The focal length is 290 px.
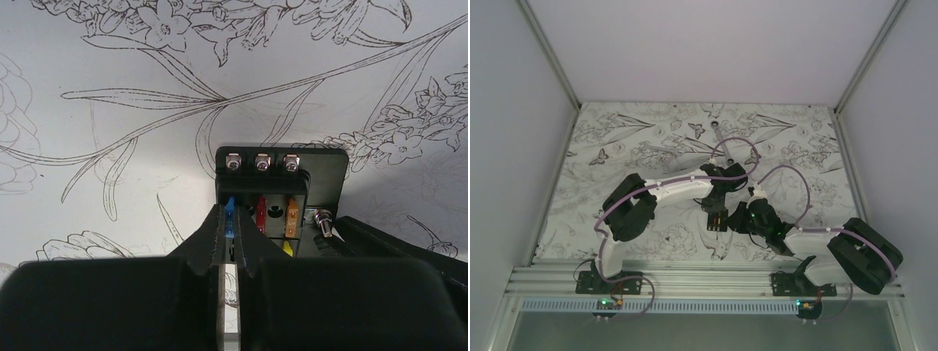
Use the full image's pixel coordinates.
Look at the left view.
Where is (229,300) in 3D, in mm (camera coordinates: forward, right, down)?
(230, -4, 100)

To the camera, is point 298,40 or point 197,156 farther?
point 197,156

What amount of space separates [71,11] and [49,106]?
50 mm

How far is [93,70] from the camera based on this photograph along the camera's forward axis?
0.446 feet

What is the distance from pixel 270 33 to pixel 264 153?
0.06 meters

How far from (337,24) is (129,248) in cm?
18.6

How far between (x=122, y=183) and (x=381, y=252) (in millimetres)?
149

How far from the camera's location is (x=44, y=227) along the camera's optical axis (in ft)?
0.64

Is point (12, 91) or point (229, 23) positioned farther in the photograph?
point (12, 91)

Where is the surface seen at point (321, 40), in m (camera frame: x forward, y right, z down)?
(0.124, 0.038, -0.060)

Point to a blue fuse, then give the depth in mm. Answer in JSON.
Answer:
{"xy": [230, 209], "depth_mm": 142}

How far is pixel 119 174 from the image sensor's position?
16.9 cm

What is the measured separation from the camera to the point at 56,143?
159 mm

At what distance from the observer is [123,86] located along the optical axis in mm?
140

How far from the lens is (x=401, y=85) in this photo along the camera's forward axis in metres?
0.13

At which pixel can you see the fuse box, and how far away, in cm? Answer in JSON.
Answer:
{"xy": [322, 167], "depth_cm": 15.3}

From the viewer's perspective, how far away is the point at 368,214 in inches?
6.92

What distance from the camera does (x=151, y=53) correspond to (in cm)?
13.1

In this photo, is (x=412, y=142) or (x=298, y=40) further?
(x=412, y=142)
